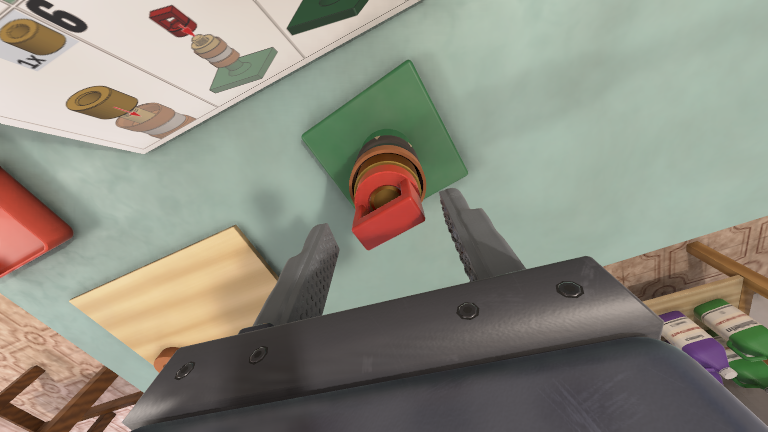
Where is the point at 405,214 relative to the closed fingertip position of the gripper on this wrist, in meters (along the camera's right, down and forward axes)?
(0.010, -0.004, -0.007)

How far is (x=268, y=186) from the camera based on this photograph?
0.319 meters

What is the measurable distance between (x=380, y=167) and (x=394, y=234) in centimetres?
4.9

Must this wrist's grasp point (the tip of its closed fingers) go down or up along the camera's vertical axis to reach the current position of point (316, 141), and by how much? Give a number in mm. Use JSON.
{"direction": "up", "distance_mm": 79}

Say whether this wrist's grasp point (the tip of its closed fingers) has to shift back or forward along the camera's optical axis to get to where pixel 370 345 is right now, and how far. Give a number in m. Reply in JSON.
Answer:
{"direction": "back", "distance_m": 0.098}

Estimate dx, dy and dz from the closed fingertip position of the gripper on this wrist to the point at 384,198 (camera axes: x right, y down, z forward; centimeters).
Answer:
(-0.1, -1.5, 2.4)

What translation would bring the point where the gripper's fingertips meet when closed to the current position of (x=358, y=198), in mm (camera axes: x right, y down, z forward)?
(-18, -15, 22)

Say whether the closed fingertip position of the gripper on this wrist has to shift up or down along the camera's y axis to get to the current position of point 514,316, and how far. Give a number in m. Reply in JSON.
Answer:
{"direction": "down", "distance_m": 0.016}

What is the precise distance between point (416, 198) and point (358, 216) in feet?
0.119

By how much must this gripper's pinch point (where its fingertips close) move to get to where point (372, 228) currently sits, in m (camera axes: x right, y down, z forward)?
(-0.008, 0.004, -0.003)

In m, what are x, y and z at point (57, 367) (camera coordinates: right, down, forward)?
(-2.224, 1.032, 1.853)

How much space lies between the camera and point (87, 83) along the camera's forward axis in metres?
0.196

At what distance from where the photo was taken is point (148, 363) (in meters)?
0.471

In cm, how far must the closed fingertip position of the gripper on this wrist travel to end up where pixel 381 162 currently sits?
4.8

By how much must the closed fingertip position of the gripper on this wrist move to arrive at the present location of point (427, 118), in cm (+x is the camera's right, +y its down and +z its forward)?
(4.1, -9.9, 11.0)

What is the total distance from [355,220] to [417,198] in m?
0.039

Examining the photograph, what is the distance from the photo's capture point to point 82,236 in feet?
1.158

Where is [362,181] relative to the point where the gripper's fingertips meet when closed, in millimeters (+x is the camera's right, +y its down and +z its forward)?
(-15, -26, 18)

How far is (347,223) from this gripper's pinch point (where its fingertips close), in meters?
0.191

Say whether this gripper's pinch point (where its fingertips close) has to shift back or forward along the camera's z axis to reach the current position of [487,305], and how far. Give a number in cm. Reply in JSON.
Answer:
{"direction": "back", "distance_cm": 9.8}
